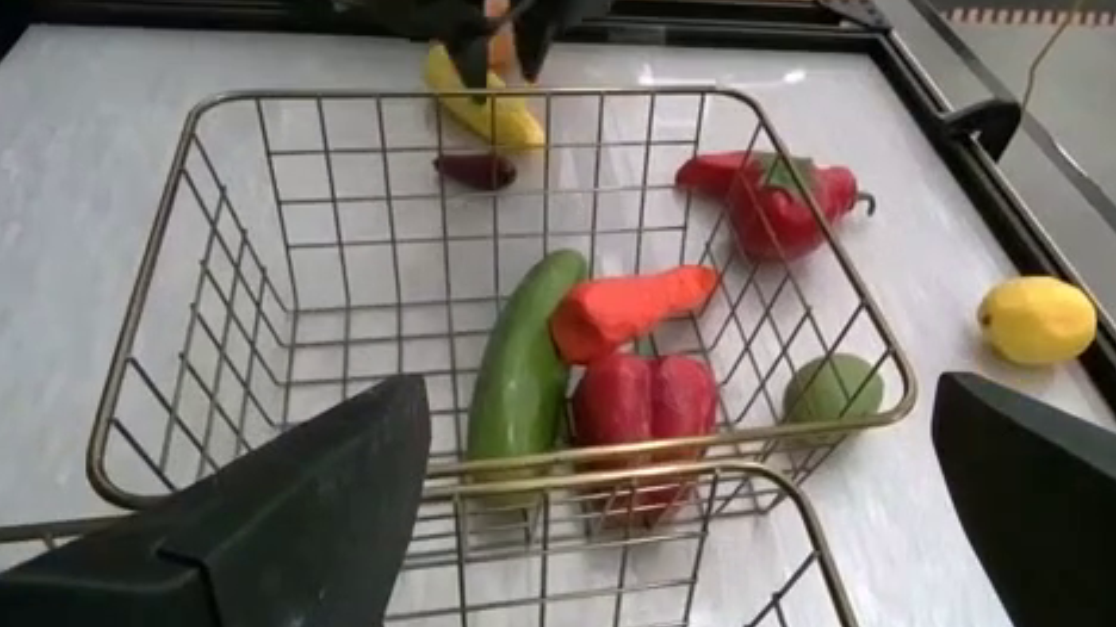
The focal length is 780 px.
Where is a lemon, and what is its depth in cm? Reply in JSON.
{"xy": [1038, 318], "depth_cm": 44.5}
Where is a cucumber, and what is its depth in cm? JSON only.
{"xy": [523, 373], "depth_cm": 36.6}
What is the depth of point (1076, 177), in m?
2.23
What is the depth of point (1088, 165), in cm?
229.2
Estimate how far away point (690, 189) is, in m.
0.55
